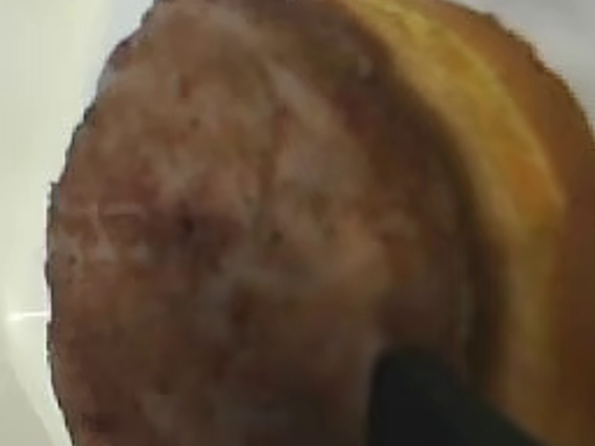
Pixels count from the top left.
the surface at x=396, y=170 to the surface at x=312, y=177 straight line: 0.4 in
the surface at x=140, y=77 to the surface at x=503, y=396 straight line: 2.8 in
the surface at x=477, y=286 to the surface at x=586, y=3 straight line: 1.7 in
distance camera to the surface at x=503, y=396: 5.8 in
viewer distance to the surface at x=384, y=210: 5.5 in
